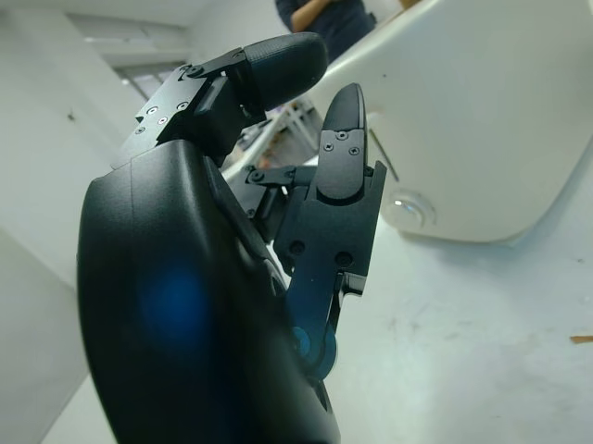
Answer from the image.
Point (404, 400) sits 16.4cm from the camera.
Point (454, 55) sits 13.7cm from the camera.
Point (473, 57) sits 13.8cm from the camera.
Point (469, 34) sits 13.3cm from the camera.
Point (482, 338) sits 16.3cm from the camera.
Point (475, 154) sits 16.1cm from the camera.
